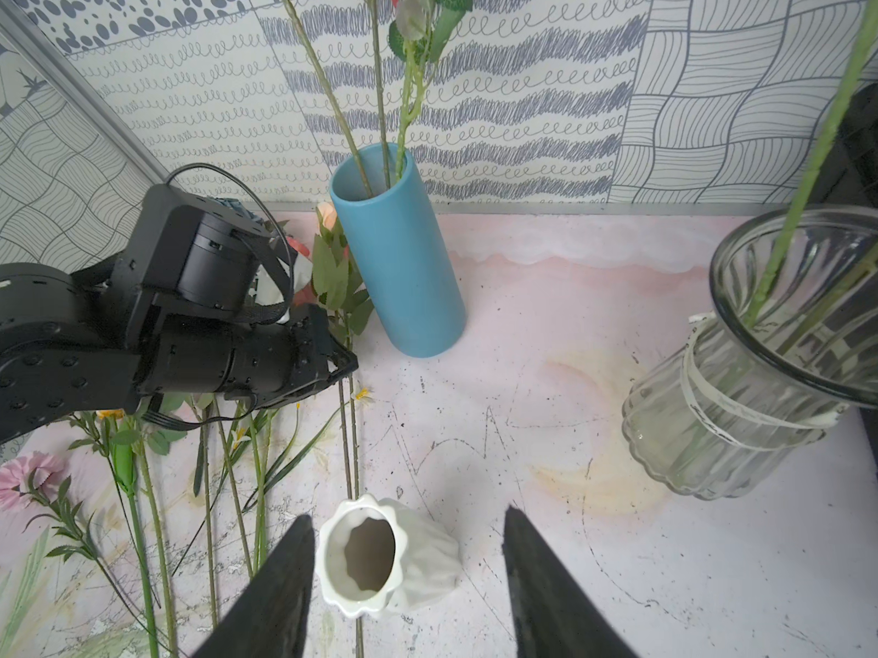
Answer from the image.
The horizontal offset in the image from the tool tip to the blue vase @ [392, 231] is one centimetre left.
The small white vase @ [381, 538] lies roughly thirteen centimetres from the fingertips.
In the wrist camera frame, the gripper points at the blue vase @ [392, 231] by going up.
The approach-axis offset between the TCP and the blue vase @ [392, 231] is twenty-three centimetres.
